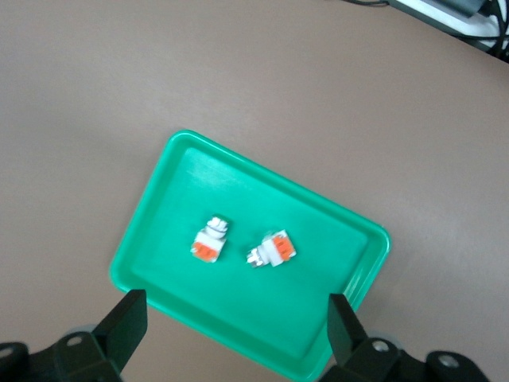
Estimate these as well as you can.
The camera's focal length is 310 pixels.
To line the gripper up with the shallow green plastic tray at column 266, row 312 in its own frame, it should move 2.3 centimetres to the right and 13.8 centimetres down.
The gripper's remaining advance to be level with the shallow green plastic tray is 28.1 centimetres.
